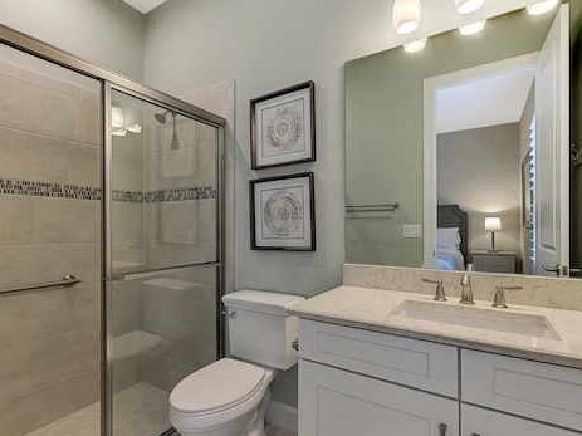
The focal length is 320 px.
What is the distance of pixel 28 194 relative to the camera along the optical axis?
1.72 metres

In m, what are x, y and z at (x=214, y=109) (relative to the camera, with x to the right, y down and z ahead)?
(-0.52, -0.72, 2.12)

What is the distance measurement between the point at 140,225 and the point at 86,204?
2.08 ft

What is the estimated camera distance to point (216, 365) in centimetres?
158

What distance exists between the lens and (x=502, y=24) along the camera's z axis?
132 cm

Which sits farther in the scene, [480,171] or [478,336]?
[480,171]

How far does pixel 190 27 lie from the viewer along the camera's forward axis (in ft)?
7.38

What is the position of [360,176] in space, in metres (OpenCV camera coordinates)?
(0.33, -0.20, 1.61)

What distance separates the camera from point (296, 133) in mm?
1780

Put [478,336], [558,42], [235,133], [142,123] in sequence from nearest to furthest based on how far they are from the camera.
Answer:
1. [478,336]
2. [558,42]
3. [142,123]
4. [235,133]

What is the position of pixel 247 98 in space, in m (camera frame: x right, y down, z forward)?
(-0.28, -0.74, 1.98)

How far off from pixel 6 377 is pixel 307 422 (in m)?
1.64

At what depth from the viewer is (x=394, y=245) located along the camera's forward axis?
1.53m

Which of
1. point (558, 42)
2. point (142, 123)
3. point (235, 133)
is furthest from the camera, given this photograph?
point (235, 133)

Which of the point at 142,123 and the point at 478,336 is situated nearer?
the point at 478,336

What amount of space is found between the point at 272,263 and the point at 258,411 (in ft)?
2.52

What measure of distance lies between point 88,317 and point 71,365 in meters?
0.29

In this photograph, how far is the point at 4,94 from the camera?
1639 millimetres

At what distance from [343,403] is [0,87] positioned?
2.23 meters

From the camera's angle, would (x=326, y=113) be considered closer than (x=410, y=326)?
No

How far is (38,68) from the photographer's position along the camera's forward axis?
179 cm

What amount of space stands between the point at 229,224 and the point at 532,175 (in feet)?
5.04

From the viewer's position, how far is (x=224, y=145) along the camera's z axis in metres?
2.06
